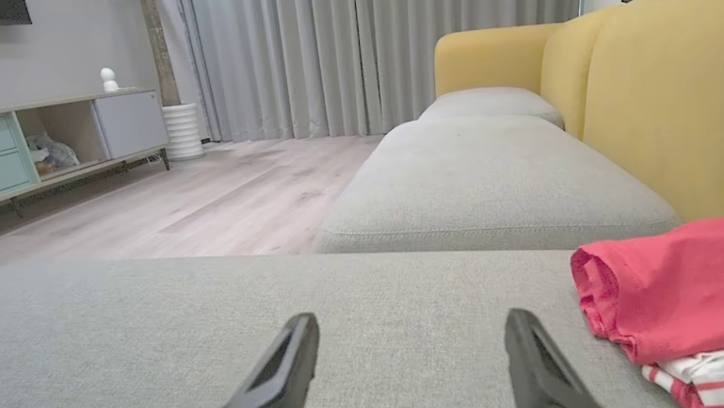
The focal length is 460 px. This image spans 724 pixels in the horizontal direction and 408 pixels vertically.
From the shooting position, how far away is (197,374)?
0.950 feet

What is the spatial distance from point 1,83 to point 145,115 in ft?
2.281

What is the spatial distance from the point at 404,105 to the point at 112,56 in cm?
201.9

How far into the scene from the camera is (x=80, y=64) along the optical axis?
10.087ft

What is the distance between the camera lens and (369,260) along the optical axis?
46.2 centimetres

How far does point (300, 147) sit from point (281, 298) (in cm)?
328.1

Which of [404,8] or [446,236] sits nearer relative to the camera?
[446,236]

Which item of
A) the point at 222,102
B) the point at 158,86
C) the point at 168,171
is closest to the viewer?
the point at 168,171

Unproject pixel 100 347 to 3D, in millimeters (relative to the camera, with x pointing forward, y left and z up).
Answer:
(340, 190, -104)

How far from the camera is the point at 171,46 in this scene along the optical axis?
3.923m

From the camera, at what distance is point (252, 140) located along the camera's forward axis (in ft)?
13.824

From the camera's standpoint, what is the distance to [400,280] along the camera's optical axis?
39.4cm

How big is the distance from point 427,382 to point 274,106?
4.047m

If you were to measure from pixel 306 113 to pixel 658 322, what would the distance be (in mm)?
3952

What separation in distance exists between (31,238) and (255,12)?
8.426ft

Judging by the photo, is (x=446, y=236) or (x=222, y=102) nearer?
(x=446, y=236)

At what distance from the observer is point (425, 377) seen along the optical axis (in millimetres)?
258

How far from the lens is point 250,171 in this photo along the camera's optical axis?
293.3cm

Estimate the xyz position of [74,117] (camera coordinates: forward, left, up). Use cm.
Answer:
(273.8, 154.0, 45.1)

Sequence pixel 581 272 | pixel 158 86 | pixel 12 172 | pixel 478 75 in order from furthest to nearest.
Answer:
pixel 158 86 → pixel 478 75 → pixel 12 172 → pixel 581 272

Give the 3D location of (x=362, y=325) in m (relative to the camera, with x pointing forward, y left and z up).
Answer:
(0.321, 0.000, -0.085)

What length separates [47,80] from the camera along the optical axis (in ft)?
9.298

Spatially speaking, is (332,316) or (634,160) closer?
(332,316)
